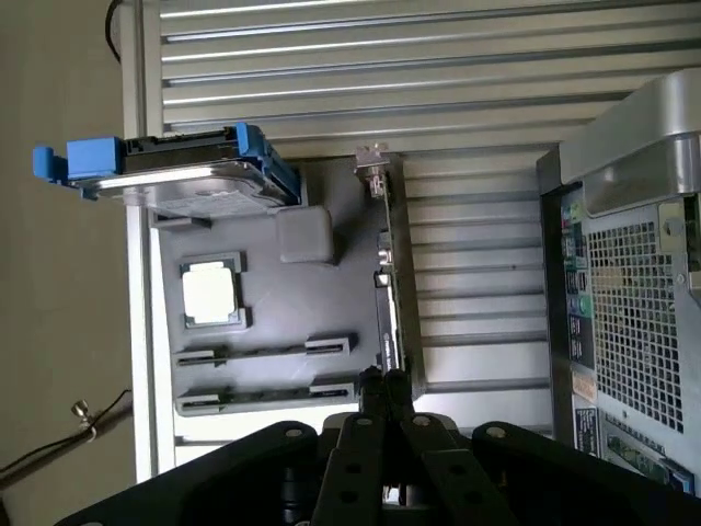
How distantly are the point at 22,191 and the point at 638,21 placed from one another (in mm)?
1544

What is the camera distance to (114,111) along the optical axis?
1.268 meters

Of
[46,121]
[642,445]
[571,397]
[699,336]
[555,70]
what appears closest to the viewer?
[699,336]

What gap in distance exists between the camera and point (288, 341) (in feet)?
1.187

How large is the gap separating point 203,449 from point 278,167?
0.850 ft

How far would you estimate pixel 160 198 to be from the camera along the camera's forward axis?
26.5cm

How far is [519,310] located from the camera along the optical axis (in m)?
0.359

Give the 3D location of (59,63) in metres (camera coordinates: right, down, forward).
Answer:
(-0.877, -0.620, 1.288)

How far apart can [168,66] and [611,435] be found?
464mm

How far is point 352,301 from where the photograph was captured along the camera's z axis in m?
0.357

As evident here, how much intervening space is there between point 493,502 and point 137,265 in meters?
0.375

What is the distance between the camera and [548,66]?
0.360 meters

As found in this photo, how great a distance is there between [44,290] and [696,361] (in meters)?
1.517

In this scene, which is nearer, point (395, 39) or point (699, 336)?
point (699, 336)

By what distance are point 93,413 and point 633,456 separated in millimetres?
617

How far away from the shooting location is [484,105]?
1.195 feet

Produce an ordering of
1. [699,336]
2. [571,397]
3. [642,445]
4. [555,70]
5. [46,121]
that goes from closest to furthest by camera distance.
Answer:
[699,336] < [642,445] < [571,397] < [555,70] < [46,121]

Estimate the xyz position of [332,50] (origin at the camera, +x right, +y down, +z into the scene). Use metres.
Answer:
(-0.015, -0.191, 0.377)

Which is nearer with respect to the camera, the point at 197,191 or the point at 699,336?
the point at 699,336

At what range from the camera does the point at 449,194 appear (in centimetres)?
36.6

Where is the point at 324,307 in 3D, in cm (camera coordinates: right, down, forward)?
(-2.1, 3.3, 35.9)

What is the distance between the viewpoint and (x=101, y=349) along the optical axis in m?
1.252

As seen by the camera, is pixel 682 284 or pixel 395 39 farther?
pixel 395 39
